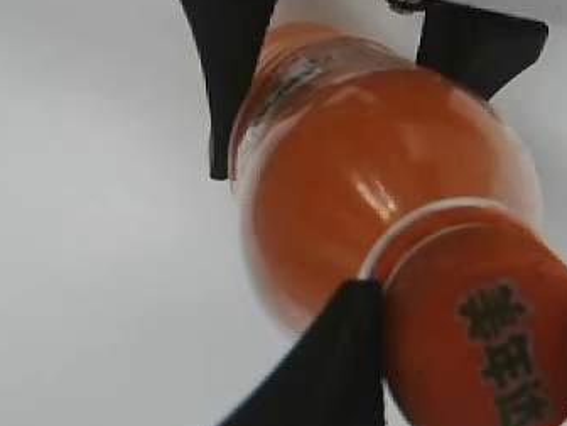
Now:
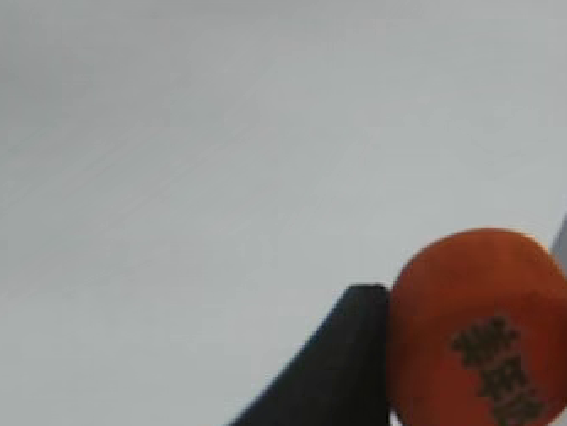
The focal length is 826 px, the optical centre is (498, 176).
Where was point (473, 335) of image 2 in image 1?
moved
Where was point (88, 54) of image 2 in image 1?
out of view
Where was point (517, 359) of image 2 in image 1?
moved
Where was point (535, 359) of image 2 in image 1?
moved
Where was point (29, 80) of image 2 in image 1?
out of view
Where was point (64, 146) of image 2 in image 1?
out of view
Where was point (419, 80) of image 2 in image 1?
out of view
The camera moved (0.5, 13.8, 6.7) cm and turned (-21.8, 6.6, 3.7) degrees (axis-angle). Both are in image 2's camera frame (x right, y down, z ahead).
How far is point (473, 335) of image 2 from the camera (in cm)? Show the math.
In image 1: it moved, so can't triangulate
Estimated depth ≈ 10.4 cm
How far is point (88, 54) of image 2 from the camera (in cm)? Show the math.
In image 1: out of view, so can't triangulate
Estimated depth ≈ 35.1 cm
